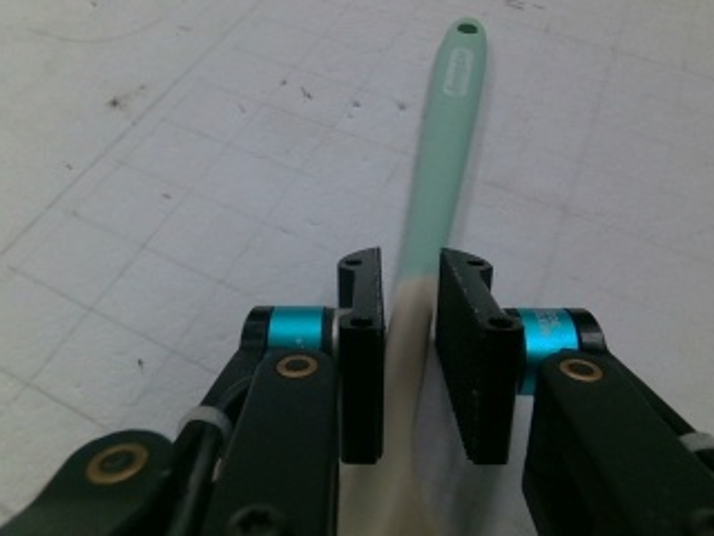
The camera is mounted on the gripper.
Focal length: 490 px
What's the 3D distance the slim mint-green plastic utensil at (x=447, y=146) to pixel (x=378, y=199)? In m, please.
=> 0.027 m.
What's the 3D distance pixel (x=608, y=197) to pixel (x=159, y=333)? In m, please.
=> 0.123 m.
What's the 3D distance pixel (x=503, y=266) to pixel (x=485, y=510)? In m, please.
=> 0.057 m.
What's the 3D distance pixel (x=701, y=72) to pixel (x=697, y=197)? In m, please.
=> 0.061 m.
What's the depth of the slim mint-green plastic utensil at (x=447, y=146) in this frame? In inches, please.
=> 5.5 in.
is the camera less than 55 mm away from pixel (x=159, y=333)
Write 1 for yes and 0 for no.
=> 0
